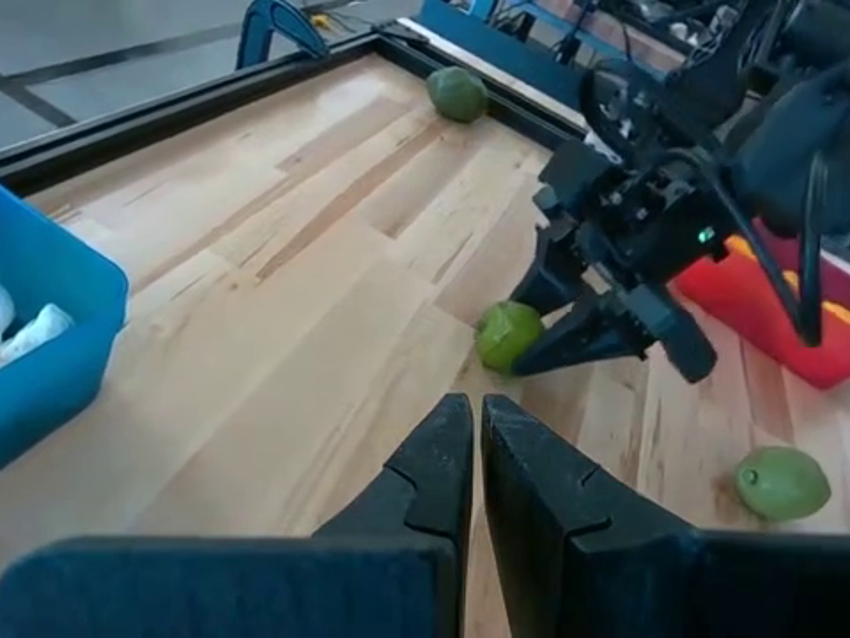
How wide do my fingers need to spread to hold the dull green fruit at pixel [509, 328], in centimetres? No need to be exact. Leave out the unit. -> 5
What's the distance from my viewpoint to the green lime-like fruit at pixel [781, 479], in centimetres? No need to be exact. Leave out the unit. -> 36
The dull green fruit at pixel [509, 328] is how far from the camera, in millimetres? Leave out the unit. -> 376
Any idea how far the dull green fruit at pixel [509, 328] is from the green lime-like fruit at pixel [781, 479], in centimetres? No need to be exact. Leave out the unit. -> 20
